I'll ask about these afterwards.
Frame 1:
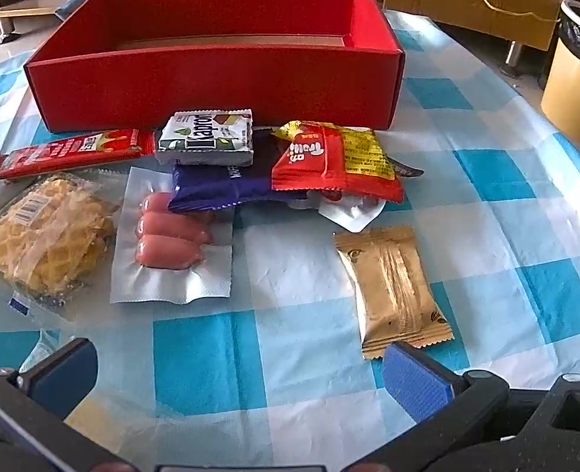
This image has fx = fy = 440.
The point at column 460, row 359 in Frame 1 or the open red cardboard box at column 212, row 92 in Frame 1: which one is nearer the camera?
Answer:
the point at column 460, row 359 in Frame 1
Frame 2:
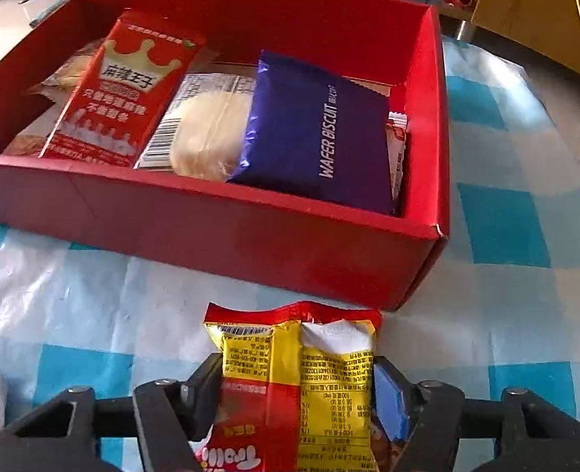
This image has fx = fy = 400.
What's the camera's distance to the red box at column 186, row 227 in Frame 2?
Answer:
0.154 meters
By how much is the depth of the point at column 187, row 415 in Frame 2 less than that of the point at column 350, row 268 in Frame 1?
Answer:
0.149 meters
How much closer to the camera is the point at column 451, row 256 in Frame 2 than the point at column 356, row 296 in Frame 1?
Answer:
0.044 meters
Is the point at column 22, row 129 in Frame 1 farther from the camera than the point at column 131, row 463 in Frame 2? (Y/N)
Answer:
Y
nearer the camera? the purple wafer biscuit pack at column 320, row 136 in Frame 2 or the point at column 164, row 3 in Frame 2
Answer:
the purple wafer biscuit pack at column 320, row 136 in Frame 2
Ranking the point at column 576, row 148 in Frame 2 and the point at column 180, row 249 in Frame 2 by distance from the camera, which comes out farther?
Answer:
the point at column 576, row 148 in Frame 2
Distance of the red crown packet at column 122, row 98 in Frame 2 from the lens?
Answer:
0.198 meters
